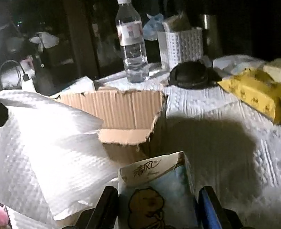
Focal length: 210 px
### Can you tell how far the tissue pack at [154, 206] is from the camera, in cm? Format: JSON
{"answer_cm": 10.5}

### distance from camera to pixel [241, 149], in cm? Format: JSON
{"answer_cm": 27.6}

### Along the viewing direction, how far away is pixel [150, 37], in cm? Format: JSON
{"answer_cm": 61.5}

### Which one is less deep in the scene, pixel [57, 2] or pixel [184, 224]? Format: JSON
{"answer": "pixel [184, 224]"}

